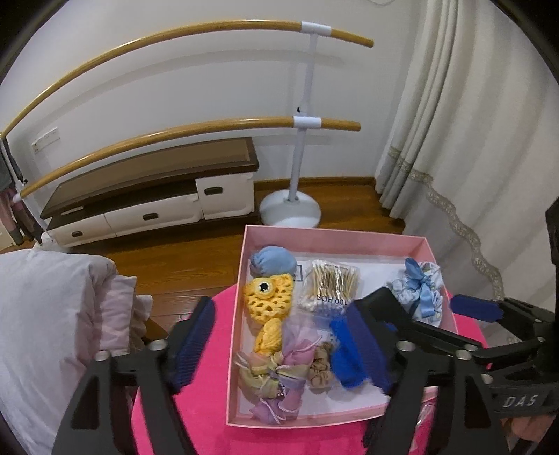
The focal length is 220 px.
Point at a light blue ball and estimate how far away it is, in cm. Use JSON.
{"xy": [274, 261], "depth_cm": 27.2}
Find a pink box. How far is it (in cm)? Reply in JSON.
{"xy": [356, 238], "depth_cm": 30.1}
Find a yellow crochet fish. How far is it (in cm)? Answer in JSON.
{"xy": [269, 300], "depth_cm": 24.7}
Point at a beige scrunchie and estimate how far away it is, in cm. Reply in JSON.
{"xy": [320, 367], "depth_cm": 21.4}
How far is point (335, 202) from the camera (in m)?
1.290
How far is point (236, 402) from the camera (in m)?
0.196
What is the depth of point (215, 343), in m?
0.242
